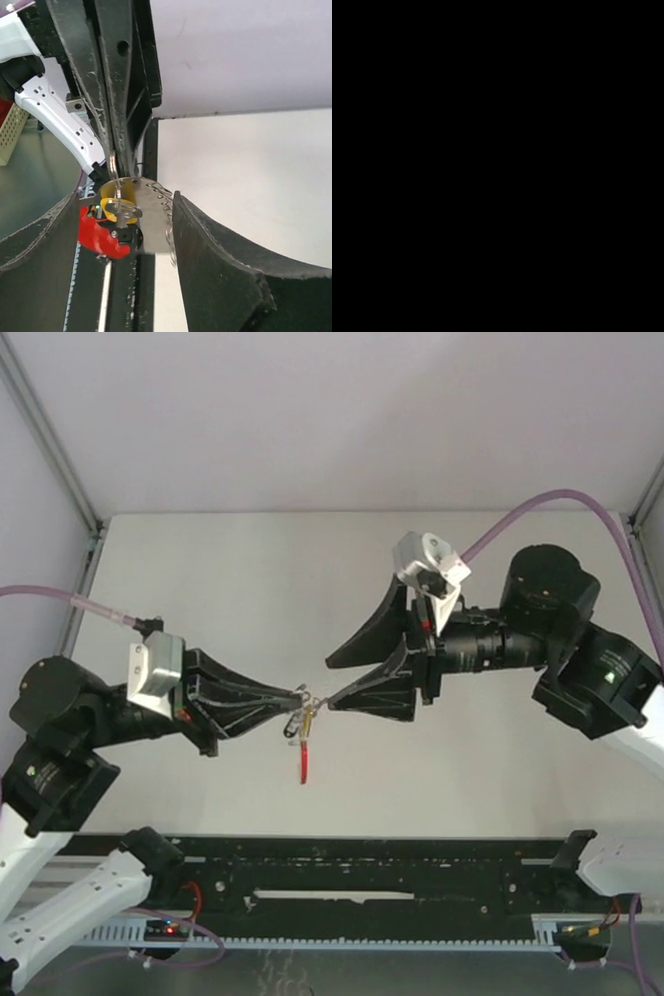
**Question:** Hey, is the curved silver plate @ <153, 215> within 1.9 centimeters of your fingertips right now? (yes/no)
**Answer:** No

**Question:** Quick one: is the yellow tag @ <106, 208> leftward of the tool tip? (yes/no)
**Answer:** Yes

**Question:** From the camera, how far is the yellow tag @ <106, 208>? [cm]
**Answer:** 18.1

